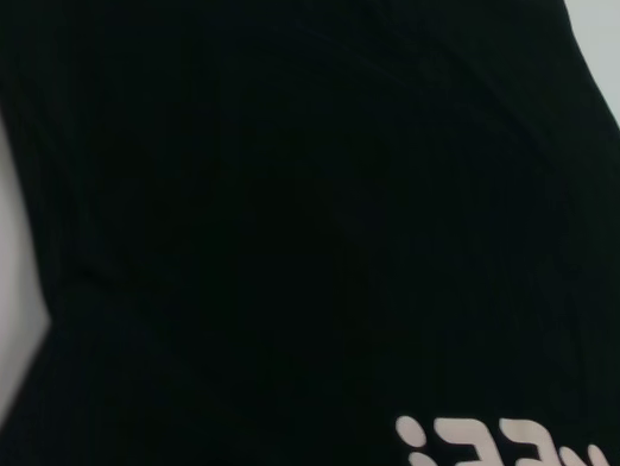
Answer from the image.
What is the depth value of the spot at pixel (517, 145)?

465 mm.

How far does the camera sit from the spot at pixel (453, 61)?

482 mm.

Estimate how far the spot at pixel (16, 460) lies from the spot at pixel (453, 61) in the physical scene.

378 mm.

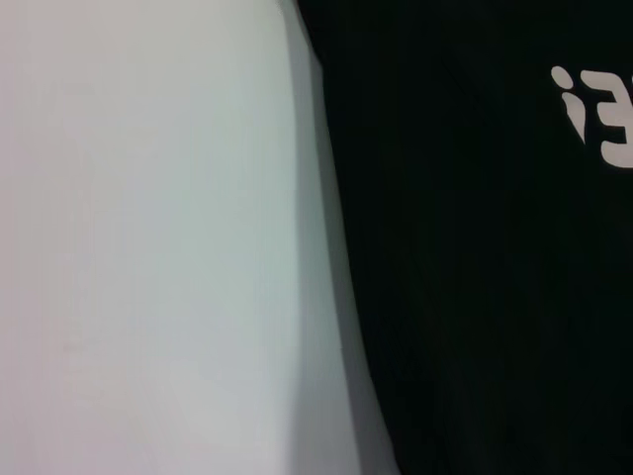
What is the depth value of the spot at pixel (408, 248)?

219 mm.

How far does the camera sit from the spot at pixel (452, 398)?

209 mm.

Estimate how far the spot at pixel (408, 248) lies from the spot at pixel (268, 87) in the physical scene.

79 mm.

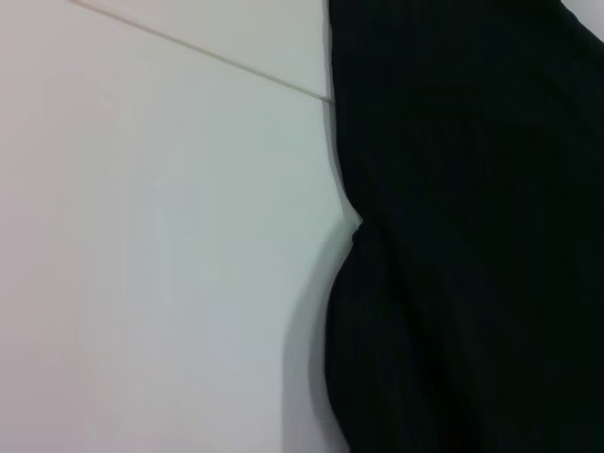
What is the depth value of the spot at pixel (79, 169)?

218 mm.

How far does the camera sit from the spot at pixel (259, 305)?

221 mm.

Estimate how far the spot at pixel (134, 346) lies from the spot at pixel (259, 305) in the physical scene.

52 mm.

